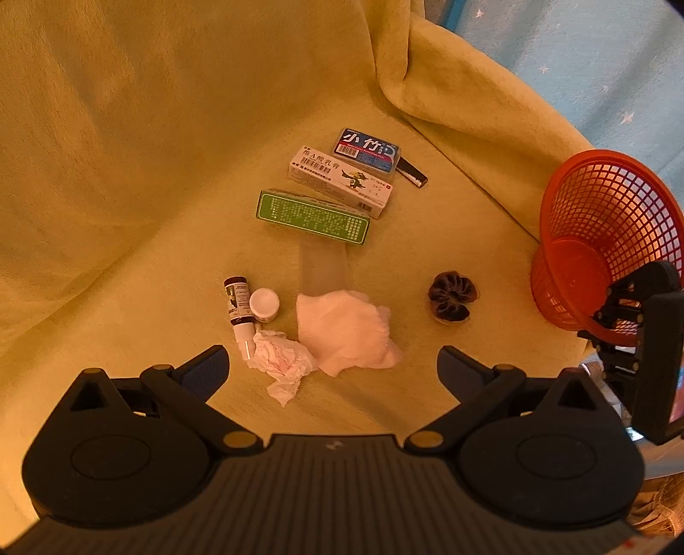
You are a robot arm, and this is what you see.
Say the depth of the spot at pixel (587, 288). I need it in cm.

Roughly 36.6 centimeters from the viewpoint.

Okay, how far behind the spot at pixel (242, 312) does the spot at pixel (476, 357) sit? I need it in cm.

It's 4.6 centimeters farther away.

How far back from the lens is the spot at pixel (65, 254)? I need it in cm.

About 21.4 centimeters.

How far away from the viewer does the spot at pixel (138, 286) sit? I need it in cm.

It's roughly 30.1 centimeters from the lens.

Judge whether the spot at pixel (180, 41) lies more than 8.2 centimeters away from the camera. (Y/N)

Y.

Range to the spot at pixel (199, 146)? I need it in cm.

Close to 28.7 centimeters.

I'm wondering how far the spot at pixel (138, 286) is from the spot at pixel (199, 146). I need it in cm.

My estimate is 16.1 centimeters.

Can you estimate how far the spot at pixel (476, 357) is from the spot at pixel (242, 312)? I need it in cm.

Around 26.0 centimeters, point to point.

